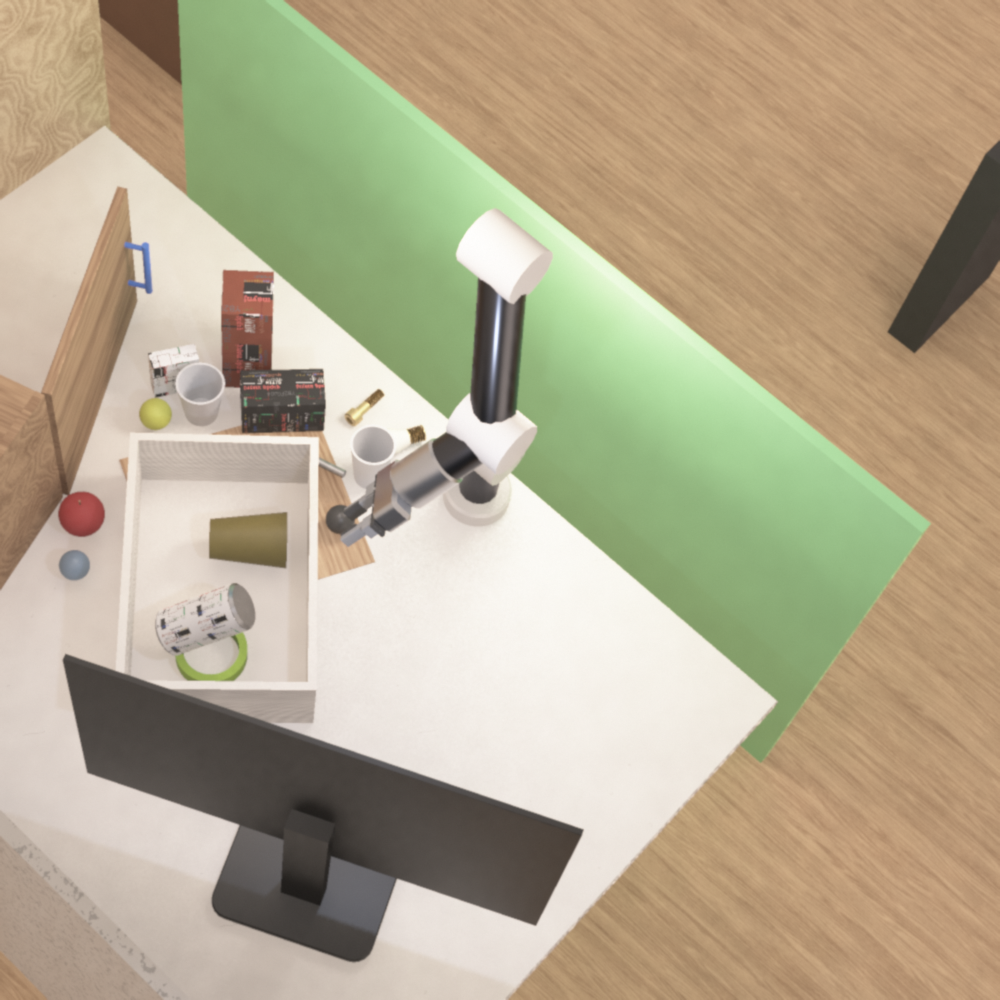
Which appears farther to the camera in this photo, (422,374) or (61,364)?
(422,374)

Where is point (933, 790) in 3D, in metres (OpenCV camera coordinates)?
(0.756, 0.507, 3.307)

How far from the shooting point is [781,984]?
10.222 feet

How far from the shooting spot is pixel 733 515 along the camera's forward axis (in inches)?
110.81

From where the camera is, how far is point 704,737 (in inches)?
104.38

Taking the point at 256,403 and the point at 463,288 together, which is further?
the point at 463,288

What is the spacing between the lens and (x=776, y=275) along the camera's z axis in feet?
12.405

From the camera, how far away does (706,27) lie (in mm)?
4063

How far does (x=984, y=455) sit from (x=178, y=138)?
1.695 metres

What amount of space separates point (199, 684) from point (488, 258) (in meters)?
0.720

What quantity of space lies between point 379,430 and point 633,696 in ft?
1.717

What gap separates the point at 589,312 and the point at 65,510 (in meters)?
0.791

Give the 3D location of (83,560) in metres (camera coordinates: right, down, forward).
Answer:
(-0.576, 0.084, 2.623)

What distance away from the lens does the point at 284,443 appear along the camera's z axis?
2.650 m

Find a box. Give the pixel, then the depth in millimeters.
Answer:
(282, 400), 2728 millimeters

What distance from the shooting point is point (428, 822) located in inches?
84.31

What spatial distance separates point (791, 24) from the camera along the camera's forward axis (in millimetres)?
4096

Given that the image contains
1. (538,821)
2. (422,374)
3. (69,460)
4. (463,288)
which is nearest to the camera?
(538,821)
